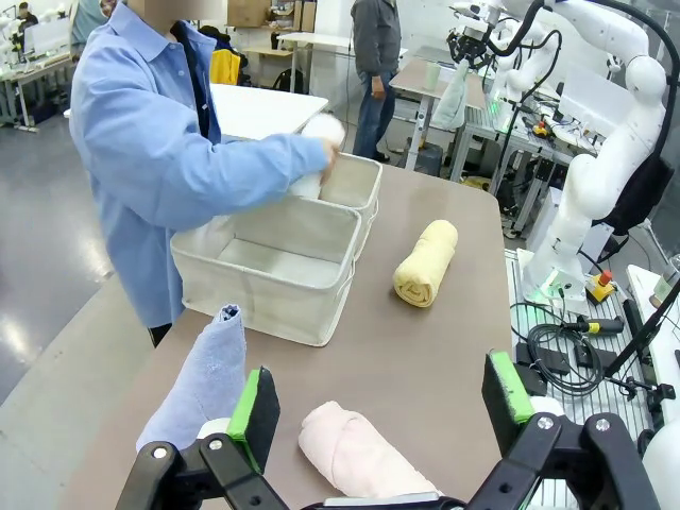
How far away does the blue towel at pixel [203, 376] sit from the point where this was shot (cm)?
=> 41.1 cm
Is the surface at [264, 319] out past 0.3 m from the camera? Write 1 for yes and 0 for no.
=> 1
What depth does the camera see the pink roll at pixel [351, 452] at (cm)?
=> 42.7 cm
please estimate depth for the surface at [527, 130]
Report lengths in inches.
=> 86.9 in
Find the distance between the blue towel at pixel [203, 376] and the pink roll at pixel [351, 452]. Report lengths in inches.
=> 7.8 in
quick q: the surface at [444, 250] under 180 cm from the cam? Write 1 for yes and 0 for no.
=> 1
